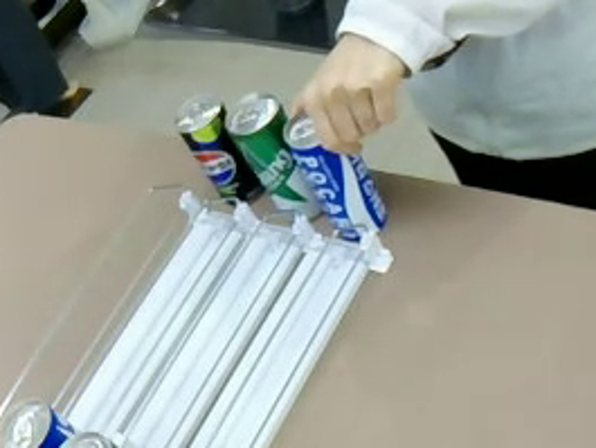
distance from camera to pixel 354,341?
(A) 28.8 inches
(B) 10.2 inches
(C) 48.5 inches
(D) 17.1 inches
(A) 28.8 inches
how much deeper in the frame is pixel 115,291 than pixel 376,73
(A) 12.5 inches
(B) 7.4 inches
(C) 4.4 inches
(A) 12.5 inches
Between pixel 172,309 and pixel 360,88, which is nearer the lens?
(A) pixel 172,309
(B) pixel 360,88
(B) pixel 360,88
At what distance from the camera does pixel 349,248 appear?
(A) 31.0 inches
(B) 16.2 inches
(A) 31.0 inches
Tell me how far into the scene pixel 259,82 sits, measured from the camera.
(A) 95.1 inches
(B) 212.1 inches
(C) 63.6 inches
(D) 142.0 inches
(A) 95.1 inches
